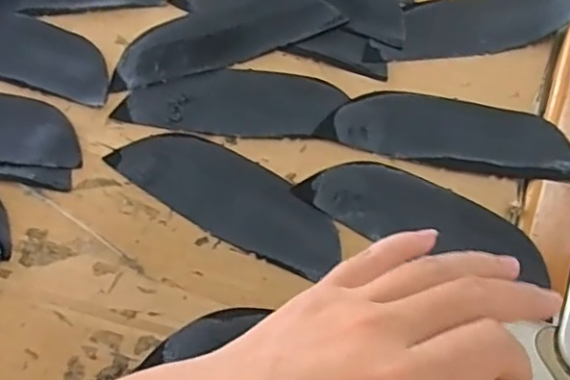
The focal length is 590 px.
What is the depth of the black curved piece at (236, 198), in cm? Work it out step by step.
Endpoints: (124, 145), (338, 264)
Real size ≈ 13.7 cm
Size in the image = √((338 - 124)² + (264 - 145)²) = 245 px
Distance from the camera = focal length · real size / size in the image = 590 · 13.7 / 245 = 33.0 cm
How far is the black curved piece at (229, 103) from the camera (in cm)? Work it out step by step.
Endpoints: (120, 102), (348, 100)
Real size ≈ 13.9 cm
Size in the image = √((348 - 120)² + (102 - 100)²) = 228 px
Distance from the camera = focal length · real size / size in the image = 590 · 13.9 / 228 = 36.0 cm
